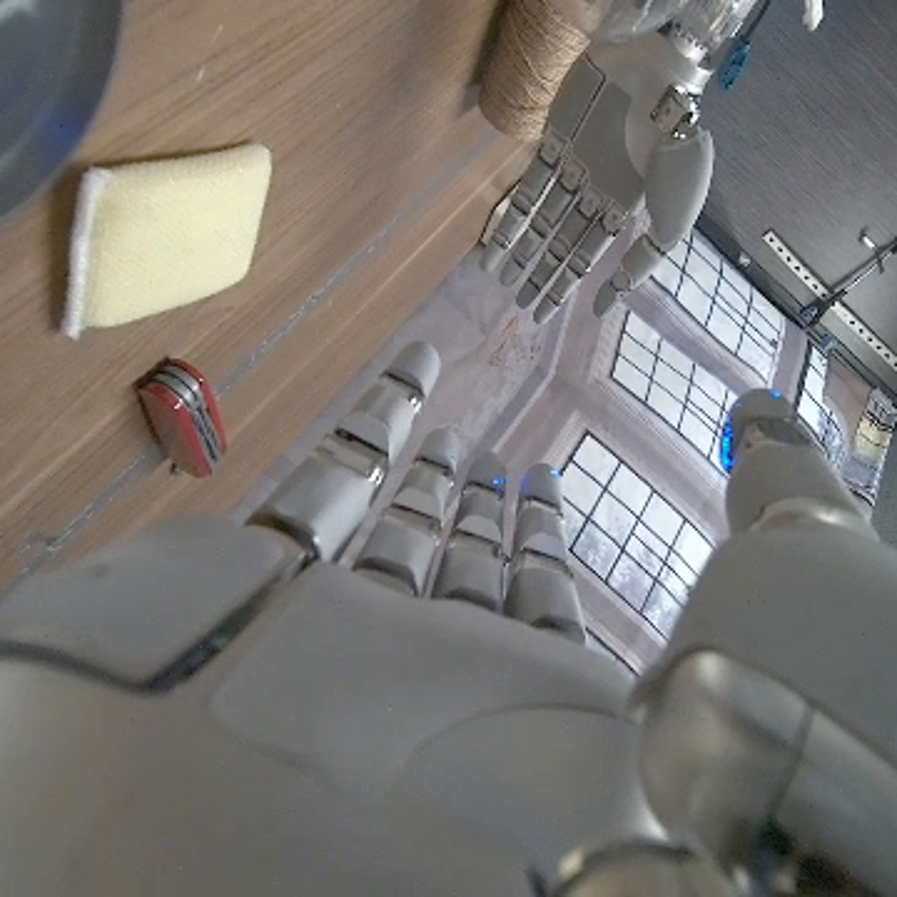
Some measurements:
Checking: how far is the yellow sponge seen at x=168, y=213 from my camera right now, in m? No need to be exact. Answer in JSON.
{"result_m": 0.24}

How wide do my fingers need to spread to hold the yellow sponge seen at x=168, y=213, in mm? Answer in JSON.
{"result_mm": 65}

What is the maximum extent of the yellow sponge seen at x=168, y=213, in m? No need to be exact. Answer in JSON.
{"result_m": 0.09}

